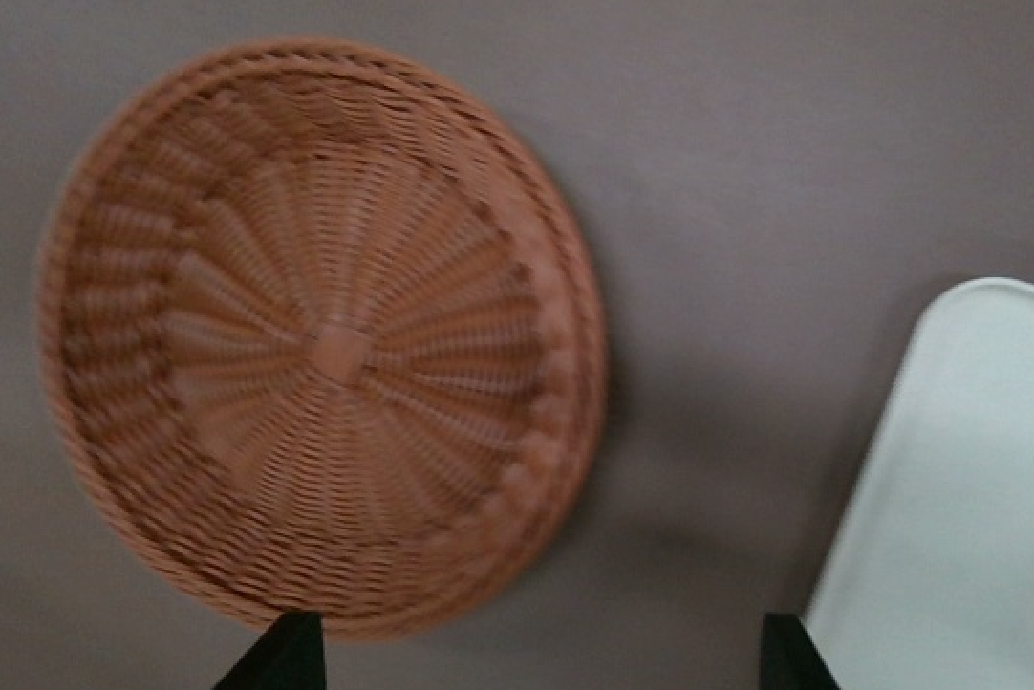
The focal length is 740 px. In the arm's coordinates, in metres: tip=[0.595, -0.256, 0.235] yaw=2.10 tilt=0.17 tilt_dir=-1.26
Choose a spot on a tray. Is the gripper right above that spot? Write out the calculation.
Tray: pixel (1029, 492)
Where the gripper would land: (651, 427)
Offset right in the picture ~ 0.186 m
Offset up in the picture ~ -0.029 m
Picture right, in the arm's axes = (cos(yaw), sin(yaw)) = (cos(2.10), sin(2.10)) = (-0.505, 0.863)
Picture up, in the arm's axes = (-sin(yaw), cos(yaw)) = (-0.863, -0.505)
Move = offset right * picture right + offset up * picture up = 0.186 * (-0.505, 0.863) + (-0.029) * (-0.863, -0.505) = (-0.069, 0.175) m
New position = tip + move = (0.595, -0.256) + (-0.069, 0.175) = (0.526, -0.081) m
Distance to move = sqrt((-0.069)**2 + 0.175**2) = 0.188 m
Lined up (within 0.02 m)? 0.188 >= 0.02, so no
